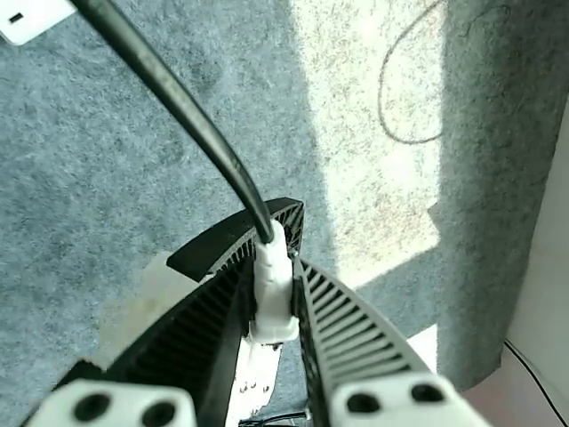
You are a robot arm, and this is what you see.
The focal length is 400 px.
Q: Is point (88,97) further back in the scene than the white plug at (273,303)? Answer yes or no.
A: Yes.
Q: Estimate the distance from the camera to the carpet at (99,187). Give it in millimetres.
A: 225 mm.
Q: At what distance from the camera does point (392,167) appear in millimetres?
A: 308 mm.
